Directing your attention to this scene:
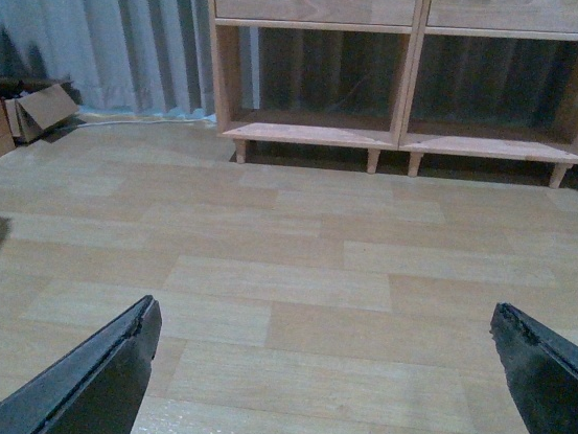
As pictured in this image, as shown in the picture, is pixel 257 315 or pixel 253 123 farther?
pixel 253 123

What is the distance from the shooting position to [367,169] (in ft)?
4.708

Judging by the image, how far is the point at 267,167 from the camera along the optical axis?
144.4cm

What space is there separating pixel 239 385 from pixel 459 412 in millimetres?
353

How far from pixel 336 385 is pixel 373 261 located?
364mm

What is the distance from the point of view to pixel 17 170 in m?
1.390

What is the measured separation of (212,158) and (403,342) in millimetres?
993

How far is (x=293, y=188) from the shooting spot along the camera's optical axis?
130.1 cm

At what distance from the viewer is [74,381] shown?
7.0 cm

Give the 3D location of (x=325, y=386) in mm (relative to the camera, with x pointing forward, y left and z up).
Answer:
(682, -61, -280)

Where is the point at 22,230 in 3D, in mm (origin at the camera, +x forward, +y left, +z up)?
(1069, 690, -35)

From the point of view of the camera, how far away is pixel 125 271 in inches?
36.59

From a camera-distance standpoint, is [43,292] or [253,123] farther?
[253,123]

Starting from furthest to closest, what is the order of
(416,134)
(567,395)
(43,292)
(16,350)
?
1. (416,134)
2. (43,292)
3. (16,350)
4. (567,395)

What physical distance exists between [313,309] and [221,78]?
82.7 cm

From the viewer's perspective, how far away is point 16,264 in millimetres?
946

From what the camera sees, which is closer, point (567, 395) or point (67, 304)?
point (567, 395)

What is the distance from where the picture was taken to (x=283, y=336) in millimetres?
776

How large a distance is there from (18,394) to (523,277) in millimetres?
1047

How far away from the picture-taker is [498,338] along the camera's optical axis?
3.95 inches

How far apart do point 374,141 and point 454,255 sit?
21.04 inches

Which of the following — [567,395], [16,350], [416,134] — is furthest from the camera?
[416,134]

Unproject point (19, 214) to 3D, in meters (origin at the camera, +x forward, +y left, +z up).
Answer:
(1.137, 0.742, 0.006)
